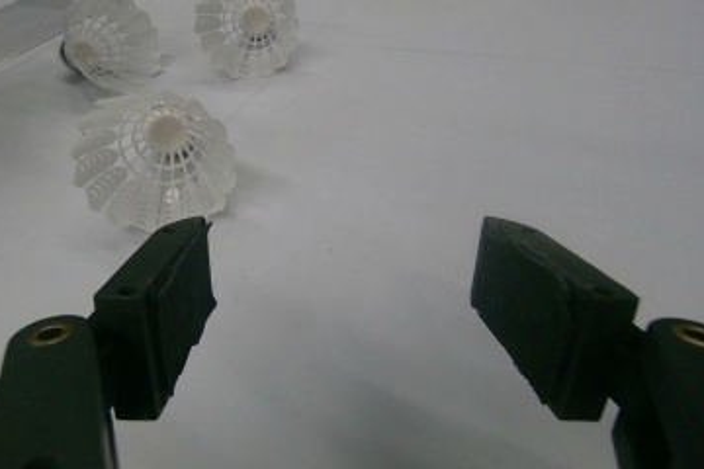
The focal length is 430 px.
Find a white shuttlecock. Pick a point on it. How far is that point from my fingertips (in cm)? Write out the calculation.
Where the fingertips would meet: pixel (341, 259), depth ≈ 11.2 cm
White shuttlecock: pixel (247, 28), depth ≈ 27.3 cm
Forward = object depth - fingertip depth = 27.3 - 11.2 = 16.1 cm
Right of the fingertips ≈ -4.8 cm
Down from the fingertips ≈ -13.9 cm
Distance = √(forward² + right² + down²) = √(16.1² + (-4.8)² + (-13.9)²) = 21.8 cm
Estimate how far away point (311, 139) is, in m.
0.223
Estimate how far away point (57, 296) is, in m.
0.172
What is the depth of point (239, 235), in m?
0.182
